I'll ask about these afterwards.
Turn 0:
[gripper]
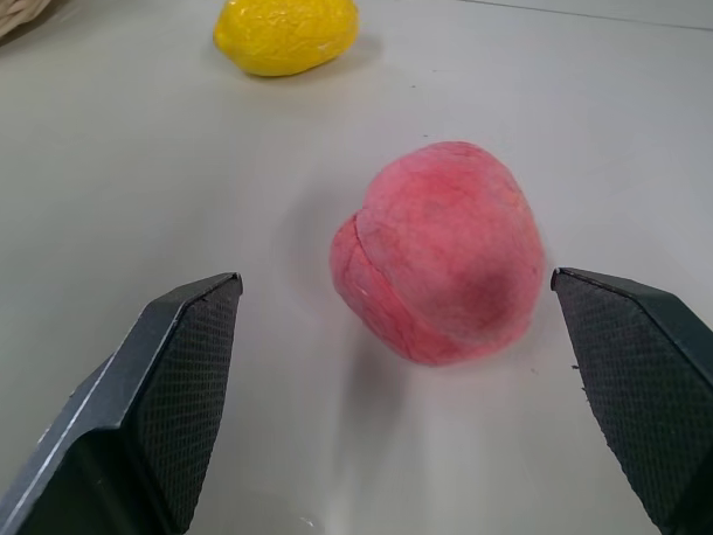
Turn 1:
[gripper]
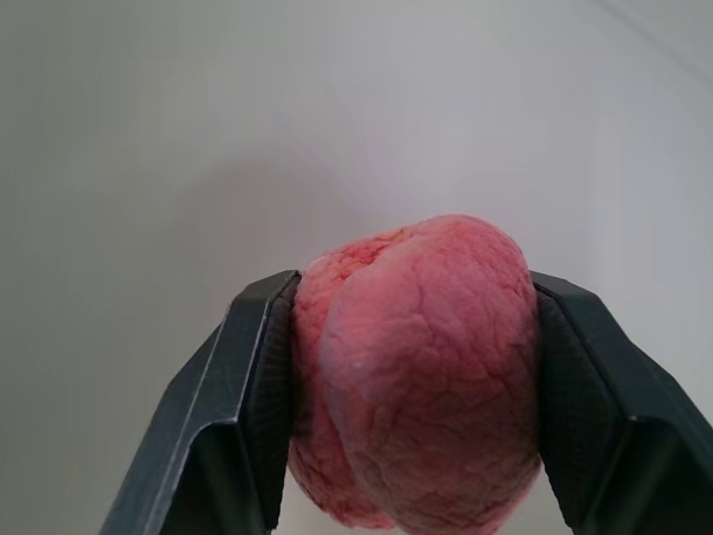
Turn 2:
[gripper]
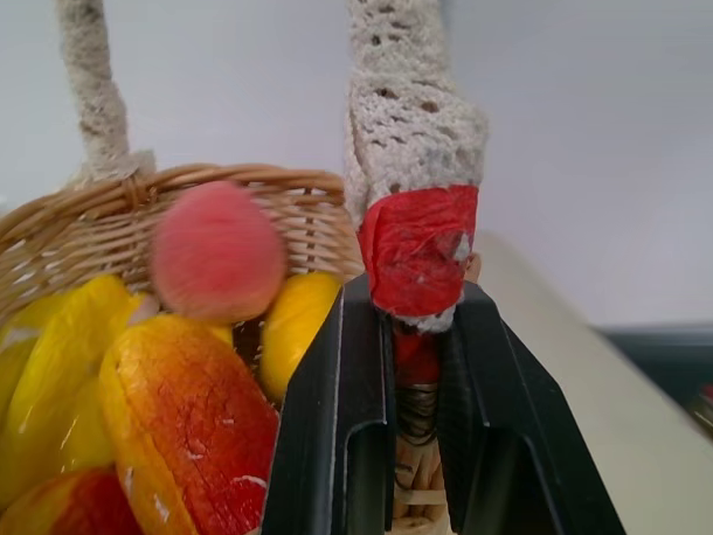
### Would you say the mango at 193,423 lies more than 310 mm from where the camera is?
No.

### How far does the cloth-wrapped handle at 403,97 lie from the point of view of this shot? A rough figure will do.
68 mm.

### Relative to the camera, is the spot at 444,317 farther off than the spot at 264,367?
No.

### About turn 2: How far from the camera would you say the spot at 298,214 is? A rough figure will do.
245 mm.

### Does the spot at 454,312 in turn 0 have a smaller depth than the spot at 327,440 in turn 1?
No.

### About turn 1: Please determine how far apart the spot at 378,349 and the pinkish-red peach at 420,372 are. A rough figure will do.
7 mm.

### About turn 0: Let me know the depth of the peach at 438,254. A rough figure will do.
125 mm.

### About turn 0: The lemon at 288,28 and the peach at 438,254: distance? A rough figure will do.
164 mm.

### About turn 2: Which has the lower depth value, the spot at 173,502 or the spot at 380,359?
The spot at 380,359.

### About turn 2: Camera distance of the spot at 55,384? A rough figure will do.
187 mm.

